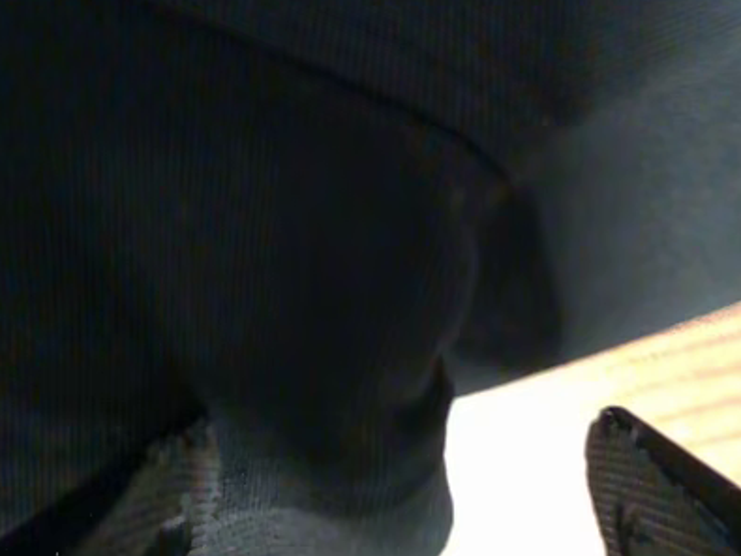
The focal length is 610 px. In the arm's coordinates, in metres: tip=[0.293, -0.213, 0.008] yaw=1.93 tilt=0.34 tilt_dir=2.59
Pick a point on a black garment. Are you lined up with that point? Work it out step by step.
Black garment: pixel (188, 104)
Where the gripper would land: (379, 396)
Error right in the picture: about -0.028 m
Error up in the picture: about 0.051 m
Picture right, in the arm's axes = (cos(yaw), sin(yaw)) = (cos(1.93), sin(1.93)) = (-0.352, 0.936)
Picture up, in the arm's axes = (-sin(yaw), cos(yaw)) = (-0.936, -0.352)
Move = error right * picture right + error up * picture up = -0.028 * (-0.352, 0.936) + 0.051 * (-0.936, -0.352) = (-0.038, -0.044) m
Target = tip + move = (0.293, -0.213) + (-0.038, -0.044) = (0.255, -0.257) m
Length of the move = sqrt((-0.038)^2 + (-0.044)^2) = 0.058 m
Lined up (within 0.02 m)? 0.058 >= 0.02, so no
